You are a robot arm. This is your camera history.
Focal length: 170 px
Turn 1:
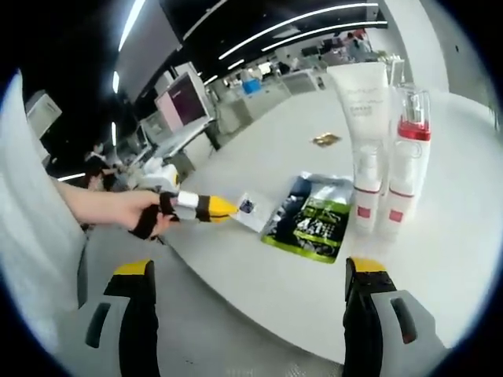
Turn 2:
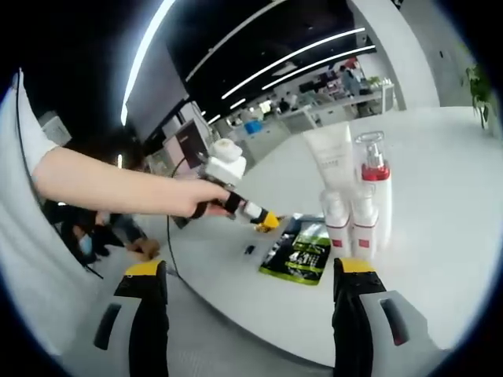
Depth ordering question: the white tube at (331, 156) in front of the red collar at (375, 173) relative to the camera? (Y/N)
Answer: N
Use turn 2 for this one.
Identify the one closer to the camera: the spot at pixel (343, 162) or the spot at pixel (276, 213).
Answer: the spot at pixel (343, 162)
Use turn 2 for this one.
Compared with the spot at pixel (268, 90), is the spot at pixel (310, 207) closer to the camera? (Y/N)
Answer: Y
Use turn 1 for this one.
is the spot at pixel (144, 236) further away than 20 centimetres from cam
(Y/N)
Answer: Y
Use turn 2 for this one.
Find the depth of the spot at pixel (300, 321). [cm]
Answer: approx. 15.6 centimetres
